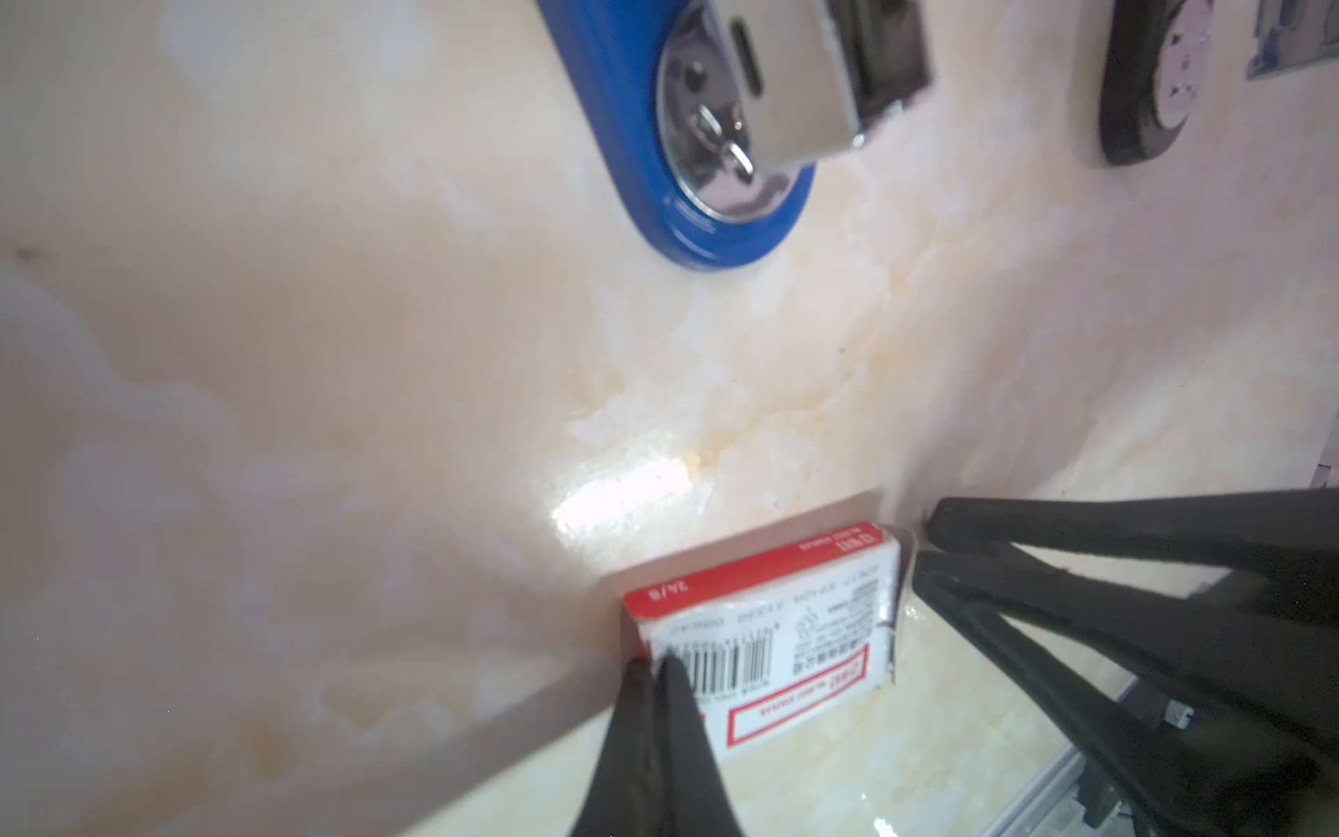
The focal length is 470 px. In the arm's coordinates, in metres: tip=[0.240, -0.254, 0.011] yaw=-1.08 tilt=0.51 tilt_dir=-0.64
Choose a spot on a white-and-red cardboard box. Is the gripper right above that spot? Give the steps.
White-and-red cardboard box: pixel (778, 626)
Where the gripper would land: (635, 666)
Error right in the picture ≈ 0.028 m
Error up in the picture ≈ 0.008 m
Picture right, in the arm's axes = (cos(yaw), sin(yaw)) = (cos(-1.08), sin(-1.08)) = (0.471, -0.882)
Picture up, in the arm's axes = (-sin(yaw), cos(yaw)) = (0.882, 0.471)
Move = error right × picture right + error up × picture up = 0.028 × (0.471, -0.882) + 0.008 × (0.882, 0.471) = (0.020, -0.021) m
Goal = tip + move = (0.240, -0.254) + (0.020, -0.021) = (0.260, -0.275) m
Length of the move = √(0.020² + (-0.021)²) = 0.029 m
Lined up (within 0.02 m)? 0.029 ≥ 0.02, so no
